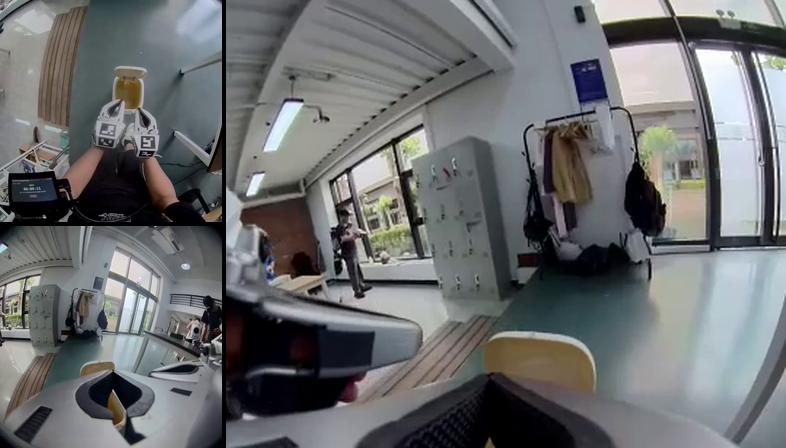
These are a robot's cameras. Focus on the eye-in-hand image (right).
1. Estimate the camera's range to pixel (527, 87). [m] Number only.
2.32
2. What is the depth value of pixel (415, 117) (m)? Number only.
2.99
3. Please give distance of pixel (629, 233) from pixel (615, 170). [m] Number only.
0.65
4. Estimate depth: pixel (478, 184). [m] Number only.
2.27
5. Tell me how far into the scene pixel (615, 170) sits, measured from the camera. [m] Number only.
2.12
6. What's the distance from my viewpoint to pixel (443, 164) (m)? Number only.
2.38
7. How far into the scene is pixel (629, 233), counting from the camera (m)? Number only.
1.88
